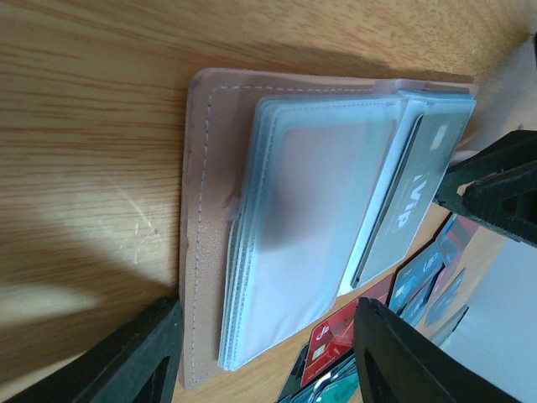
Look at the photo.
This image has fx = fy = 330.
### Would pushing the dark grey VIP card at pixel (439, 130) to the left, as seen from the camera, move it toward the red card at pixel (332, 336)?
yes

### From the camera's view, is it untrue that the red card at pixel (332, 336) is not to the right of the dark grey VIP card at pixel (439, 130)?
no

